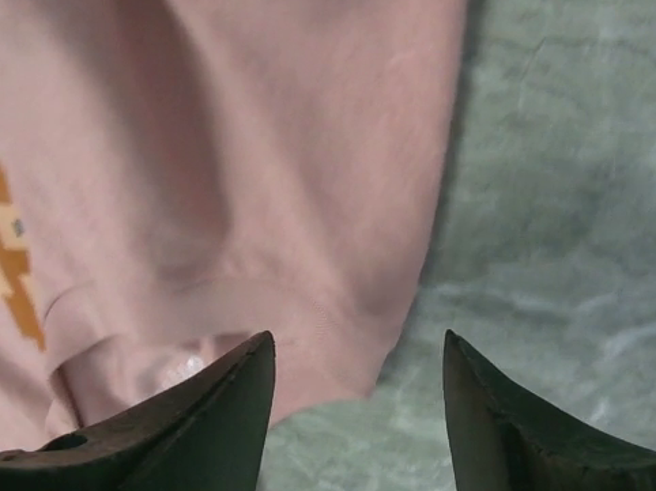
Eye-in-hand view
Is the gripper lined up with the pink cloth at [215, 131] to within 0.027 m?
no
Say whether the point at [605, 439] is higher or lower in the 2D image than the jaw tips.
lower
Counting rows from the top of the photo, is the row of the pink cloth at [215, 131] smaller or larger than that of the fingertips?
smaller
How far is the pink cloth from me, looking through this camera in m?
0.154
